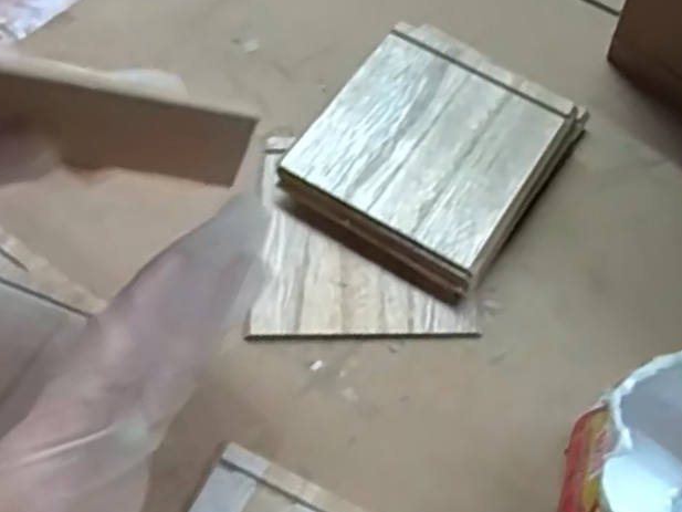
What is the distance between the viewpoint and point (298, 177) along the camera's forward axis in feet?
1.147

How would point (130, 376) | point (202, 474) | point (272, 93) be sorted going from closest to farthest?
point (130, 376), point (202, 474), point (272, 93)

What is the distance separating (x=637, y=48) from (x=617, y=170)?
2.91 inches

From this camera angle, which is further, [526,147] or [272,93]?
[272,93]

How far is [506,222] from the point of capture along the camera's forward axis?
1.097ft

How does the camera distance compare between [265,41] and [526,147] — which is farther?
[265,41]

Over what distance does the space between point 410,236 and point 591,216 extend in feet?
0.328

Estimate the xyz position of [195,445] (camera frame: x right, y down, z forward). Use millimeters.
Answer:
(-60, 79, 323)

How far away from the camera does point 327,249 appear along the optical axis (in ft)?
1.176

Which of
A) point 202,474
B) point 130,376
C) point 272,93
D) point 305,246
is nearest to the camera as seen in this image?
point 130,376

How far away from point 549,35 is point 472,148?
11.5 centimetres

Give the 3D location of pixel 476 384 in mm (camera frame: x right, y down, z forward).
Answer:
(61, 56, 325)

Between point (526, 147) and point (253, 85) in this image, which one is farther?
point (253, 85)

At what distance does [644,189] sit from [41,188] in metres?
0.304

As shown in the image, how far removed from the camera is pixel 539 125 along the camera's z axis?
354 millimetres

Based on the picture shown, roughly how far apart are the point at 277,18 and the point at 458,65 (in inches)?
4.59

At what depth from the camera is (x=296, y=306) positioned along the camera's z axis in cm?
34.6

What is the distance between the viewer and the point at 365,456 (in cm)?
31.4

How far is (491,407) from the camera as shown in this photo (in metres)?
0.319

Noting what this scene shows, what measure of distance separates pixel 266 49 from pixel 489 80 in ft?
0.426

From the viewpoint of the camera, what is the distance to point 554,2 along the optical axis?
42.7cm

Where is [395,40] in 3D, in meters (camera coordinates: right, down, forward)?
(0.029, -0.113, 0.384)

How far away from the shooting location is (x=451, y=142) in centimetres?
35.4
